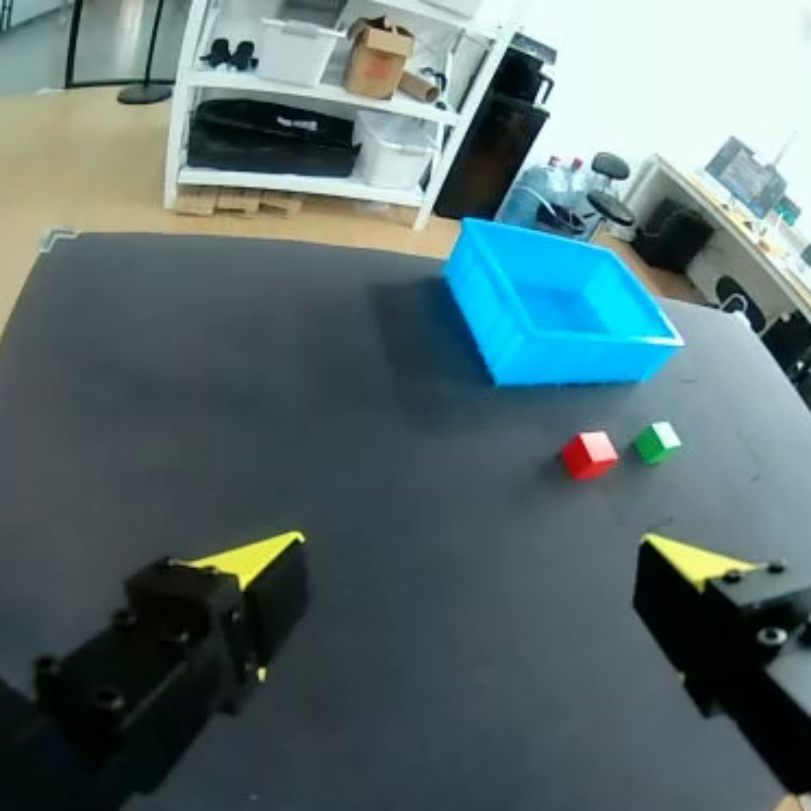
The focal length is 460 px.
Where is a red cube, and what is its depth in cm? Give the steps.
Location: (588, 455)
Endpoints: (563, 467), (612, 442)
Span in pixels = √((612 - 563)² + (467 - 442)²) = 55 px
Real span ≈ 4.6 cm
Depth = focal length × real span / span in pixels = 460 × 4.6 / 55 = 38.5 cm
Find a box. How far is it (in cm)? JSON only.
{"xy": [564, 357], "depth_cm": 40.6}
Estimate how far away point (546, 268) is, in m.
0.534
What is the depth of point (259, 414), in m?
0.287
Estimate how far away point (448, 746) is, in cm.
19.0
